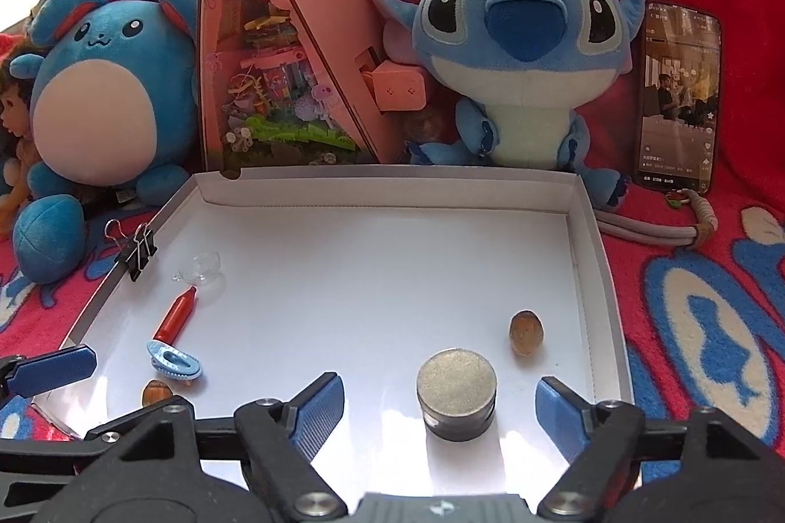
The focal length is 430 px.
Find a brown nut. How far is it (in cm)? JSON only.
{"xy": [527, 333], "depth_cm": 20.6}
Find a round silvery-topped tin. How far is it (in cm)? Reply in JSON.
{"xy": [456, 400], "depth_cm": 16.5}
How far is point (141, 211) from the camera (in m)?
0.326
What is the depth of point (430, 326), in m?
0.227
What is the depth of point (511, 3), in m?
0.204
